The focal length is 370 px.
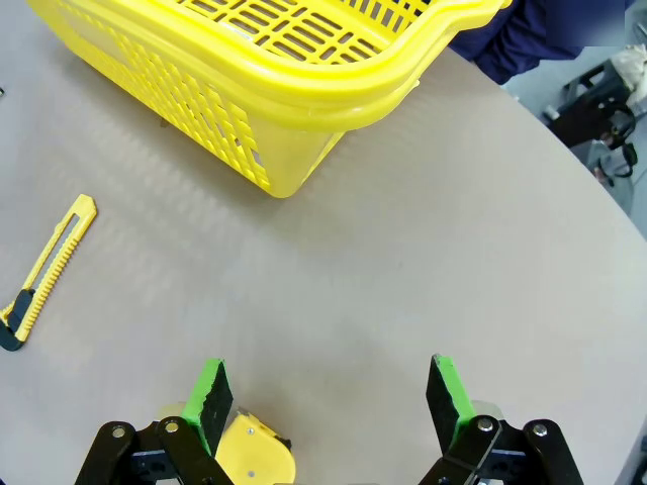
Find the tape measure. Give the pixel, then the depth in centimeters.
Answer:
(258, 460), 20.7 centimeters

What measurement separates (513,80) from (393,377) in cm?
178.9

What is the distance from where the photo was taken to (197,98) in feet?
0.496

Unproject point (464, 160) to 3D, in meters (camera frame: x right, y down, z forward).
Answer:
(0.120, -0.078, 0.292)

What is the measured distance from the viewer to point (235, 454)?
0.675 feet

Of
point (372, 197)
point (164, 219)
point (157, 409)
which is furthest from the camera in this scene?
point (372, 197)

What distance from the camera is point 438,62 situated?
311 millimetres

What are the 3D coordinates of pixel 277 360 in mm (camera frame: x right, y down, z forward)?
(-32, 75, 242)

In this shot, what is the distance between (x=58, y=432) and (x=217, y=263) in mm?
193

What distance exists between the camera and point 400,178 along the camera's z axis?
280 millimetres

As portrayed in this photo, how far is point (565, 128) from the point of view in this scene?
4.327 ft

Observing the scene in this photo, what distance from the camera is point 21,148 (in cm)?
24.2

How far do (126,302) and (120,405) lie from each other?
7.6 centimetres

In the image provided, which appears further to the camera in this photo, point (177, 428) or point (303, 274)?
point (303, 274)

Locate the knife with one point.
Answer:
(45,274)

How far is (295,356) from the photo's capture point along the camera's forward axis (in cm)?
24.4

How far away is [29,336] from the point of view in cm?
21.6

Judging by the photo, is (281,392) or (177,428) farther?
(281,392)

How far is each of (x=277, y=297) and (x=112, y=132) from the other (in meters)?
0.192
